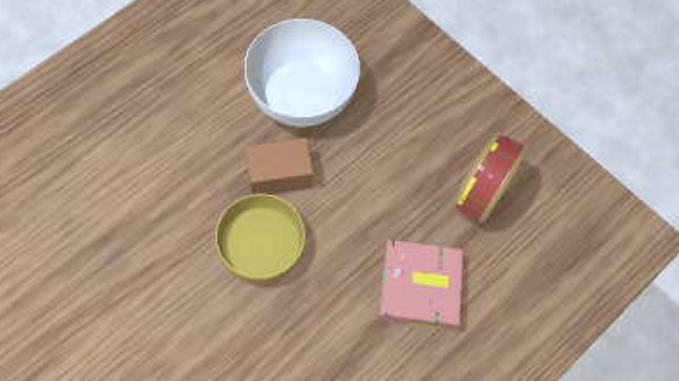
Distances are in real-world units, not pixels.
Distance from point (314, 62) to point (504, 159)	239 millimeters
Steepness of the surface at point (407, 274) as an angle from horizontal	0°
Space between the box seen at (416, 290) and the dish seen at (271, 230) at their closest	78 millimeters
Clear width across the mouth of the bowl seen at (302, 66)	114 millimeters
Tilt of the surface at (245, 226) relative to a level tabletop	0°
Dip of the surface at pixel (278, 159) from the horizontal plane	0°
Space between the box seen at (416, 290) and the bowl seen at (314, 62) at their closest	134 millimeters
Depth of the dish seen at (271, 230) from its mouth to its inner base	24 millimeters
